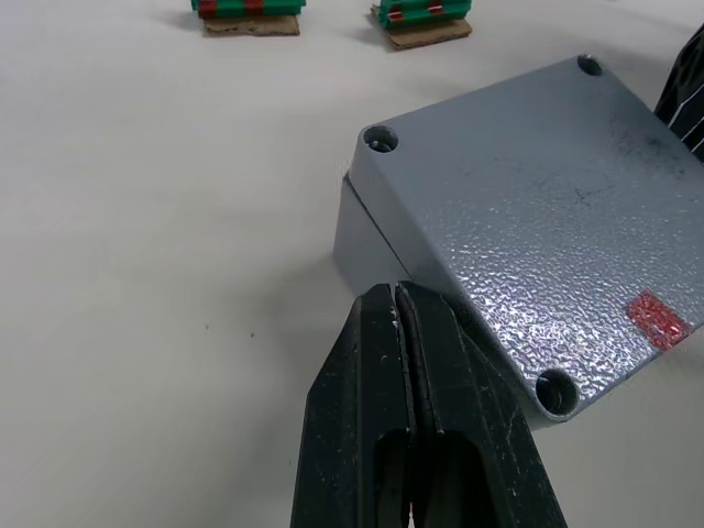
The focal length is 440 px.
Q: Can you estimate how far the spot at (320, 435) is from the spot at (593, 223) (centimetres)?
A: Somewhere around 8 cm.
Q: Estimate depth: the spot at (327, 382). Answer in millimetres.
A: Looks like 68 mm.
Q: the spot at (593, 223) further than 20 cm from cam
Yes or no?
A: No.
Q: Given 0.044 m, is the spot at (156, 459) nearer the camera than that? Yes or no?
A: No.
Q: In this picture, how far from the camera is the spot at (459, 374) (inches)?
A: Roughly 3 in from the viewpoint.
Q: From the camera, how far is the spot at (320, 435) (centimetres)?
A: It's 6 cm away.
